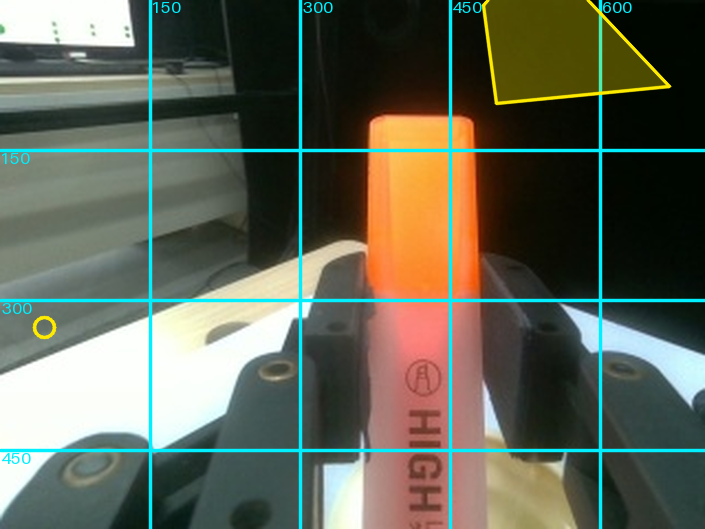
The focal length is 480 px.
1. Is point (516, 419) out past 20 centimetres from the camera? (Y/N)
N
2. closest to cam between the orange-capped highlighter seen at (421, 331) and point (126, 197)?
The orange-capped highlighter seen at (421, 331)
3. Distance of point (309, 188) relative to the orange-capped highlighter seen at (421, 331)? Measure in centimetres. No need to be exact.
140 centimetres
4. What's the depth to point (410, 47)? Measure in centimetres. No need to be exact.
111 centimetres
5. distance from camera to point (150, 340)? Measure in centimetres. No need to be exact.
43 centimetres
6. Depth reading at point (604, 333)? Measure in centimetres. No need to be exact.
43 centimetres
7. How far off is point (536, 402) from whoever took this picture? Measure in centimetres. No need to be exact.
7 centimetres
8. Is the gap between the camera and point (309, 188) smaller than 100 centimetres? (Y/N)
N
